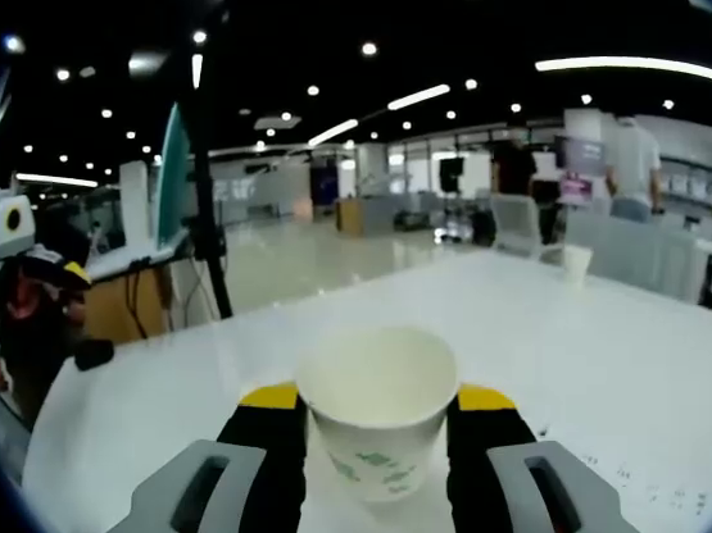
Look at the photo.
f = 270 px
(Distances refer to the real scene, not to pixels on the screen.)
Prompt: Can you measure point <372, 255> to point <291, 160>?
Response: About 3.24 metres.

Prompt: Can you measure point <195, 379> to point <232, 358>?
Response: About 0.07 metres.

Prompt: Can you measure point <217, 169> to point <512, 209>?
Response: About 5.98 metres.

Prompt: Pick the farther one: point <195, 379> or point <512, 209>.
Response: Point <512, 209>.

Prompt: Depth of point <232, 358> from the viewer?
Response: About 0.35 metres.

